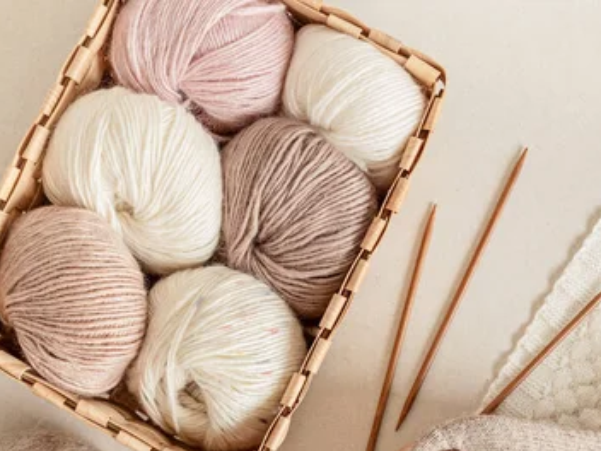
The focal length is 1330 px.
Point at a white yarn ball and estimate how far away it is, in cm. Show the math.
Position in the image: (140, 175)
Edge pixels: (69, 108), (215, 246)
Span in the image = sqrt((215 - 69)**2 + (246 - 108)**2) = 201 px
Actual span ~ 11.8 cm
Depth = focal length * actual span / span in the image = 1330 * 11.8 / 201 = 78.1 cm
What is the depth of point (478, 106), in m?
0.884
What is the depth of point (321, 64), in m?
0.796
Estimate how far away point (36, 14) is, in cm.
89.3
